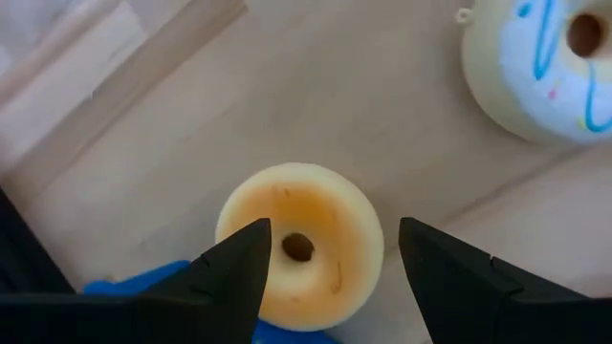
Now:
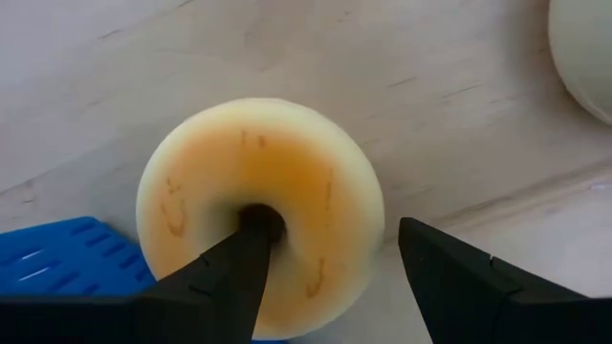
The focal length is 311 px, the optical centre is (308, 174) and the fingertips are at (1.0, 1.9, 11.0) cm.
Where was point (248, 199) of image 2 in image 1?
[285, 230]
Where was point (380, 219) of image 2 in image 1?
[379, 234]
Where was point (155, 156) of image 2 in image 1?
[224, 210]
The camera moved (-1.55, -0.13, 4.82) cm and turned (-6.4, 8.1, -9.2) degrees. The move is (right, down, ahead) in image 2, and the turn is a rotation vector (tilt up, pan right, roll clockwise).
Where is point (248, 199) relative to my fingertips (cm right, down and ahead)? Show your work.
Match in image 1: (285, 230)
Lens distortion: small
Without the rotation = (285, 230) rotated by (6.4, -8.1, 9.2) degrees = (235, 188)
Disparity in x = 235 - 248 = -13 px
Pixels from centre = 235 - 308 = -73 px
Depth = (focal length · move right - pixels from centre · move ahead) / disparity = (311 · (-1.55) - (-73) · 4.82) / (-13) = (-482.05 - (-351.86)) / (-13) = -130.19 / (-13) = 10.0 cm
Right of the camera = (x - centre x) · depth / focal length = (248 - 308) · 10.0 / 311 = -1.9 cm
Down from the camera = (y - centre y) · depth / focal length = (199 - 174) · 10.0 / 311 = 0.8 cm
From the fingertips = (right, down, depth) - fingertips = (-1.9, 0.8, 10.0) - (1.0, 1.9, 11.0) = (-2.9, -1.1, -1.0) cm
If I closed now, would that point be between the fingertips? maybe
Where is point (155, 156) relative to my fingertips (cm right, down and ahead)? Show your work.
Match in image 1: (224, 210)
Lens distortion: small
Without the rotation = (224, 210) rotated by (6.4, -8.1, 9.2) degrees = (173, 158)
Disparity in x = 173 - 155 = 18 px
Pixels from centre = 173 - 308 = -135 px
Depth = (focal length · move right - pixels from centre · move ahead) / disparity = (311 · (-1.55) - (-135) · 4.82) / 18 = (-482.05 - (-650.7)) / 18 = 168.65 / 18 = 9.4 cm
Right of the camera = (x - centre x) · depth / focal length = (155 - 308) · 9.4 / 311 = -4.6 cm
Down from the camera = (y - centre y) · depth / focal length = (156 - 174) · 9.4 / 311 = -0.5 cm
From the fingertips = (right, down, depth) - fingertips = (-4.6, -0.5, 9.4) - (1.0, 1.9, 11.0) = (-5.6, -2.4, -1.6) cm
If I closed now, would that point be between the fingertips? no
